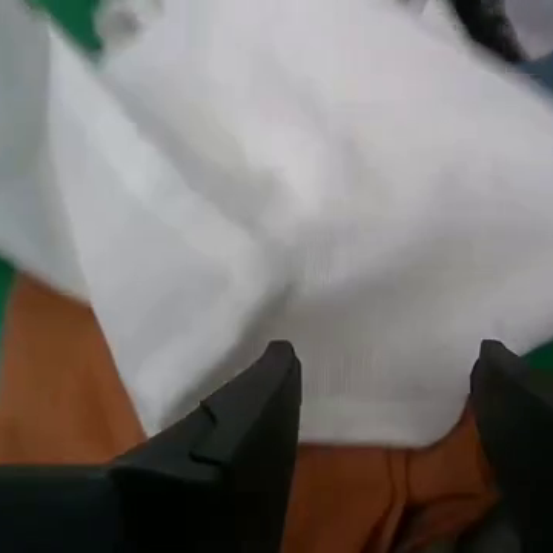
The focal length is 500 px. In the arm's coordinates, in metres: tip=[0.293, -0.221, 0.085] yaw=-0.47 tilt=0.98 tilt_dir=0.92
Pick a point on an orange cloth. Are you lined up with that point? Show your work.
Orange cloth: pixel (380, 500)
Spot straight below the gripper: (330, 436)
Gap right in the picture ≈ 0.018 m
Gap up in the picture ≈ -0.016 m
Picture right, in the arm's axes = (cos(yaw), sin(yaw)) = (cos(-0.47), sin(-0.47)) = (0.892, -0.453)
Picture up, in the arm's axes = (-sin(yaw), cos(yaw)) = (0.453, 0.892)
Move = gap right · picture right + gap up · picture up = 0.018 · (0.892, -0.453) + (-0.016) · (0.453, 0.892) = (0.009, -0.022) m
Goal = tip + move = (0.293, -0.221) + (0.009, -0.022) = (0.302, -0.243) m
Distance to move = √(0.009² + (-0.022)²) = 0.024 m
Lined up (within 0.02 m)? 0.024 ≥ 0.02, so no
